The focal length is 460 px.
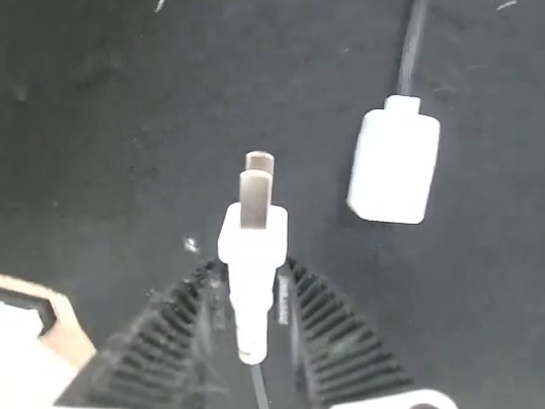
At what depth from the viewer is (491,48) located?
21.5 cm

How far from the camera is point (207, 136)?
8.25 inches

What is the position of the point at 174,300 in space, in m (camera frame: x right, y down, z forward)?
(-0.023, 0.022, 0.107)

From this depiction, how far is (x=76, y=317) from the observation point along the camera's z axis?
0.229 m

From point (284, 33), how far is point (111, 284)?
143mm

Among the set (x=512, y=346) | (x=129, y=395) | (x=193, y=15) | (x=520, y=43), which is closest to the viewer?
(x=129, y=395)

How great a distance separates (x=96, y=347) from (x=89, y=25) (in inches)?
6.04

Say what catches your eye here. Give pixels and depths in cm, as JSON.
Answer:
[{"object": "white plastic two-prong plug", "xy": [251, 238], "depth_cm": 11.3}, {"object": "white rectangular socket block", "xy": [394, 167], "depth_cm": 20.4}]

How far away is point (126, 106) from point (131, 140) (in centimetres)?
1.5

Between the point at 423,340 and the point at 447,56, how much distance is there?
156mm

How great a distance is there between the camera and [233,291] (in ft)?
0.387

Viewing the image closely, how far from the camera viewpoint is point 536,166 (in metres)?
0.238

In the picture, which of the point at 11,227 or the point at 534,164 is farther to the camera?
the point at 534,164

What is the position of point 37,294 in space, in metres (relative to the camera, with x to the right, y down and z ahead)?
(-0.111, 0.043, 0.222)

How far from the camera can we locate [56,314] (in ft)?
0.741

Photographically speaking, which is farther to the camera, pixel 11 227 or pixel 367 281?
pixel 367 281

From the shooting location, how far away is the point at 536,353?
0.920 ft

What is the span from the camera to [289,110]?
0.692ft
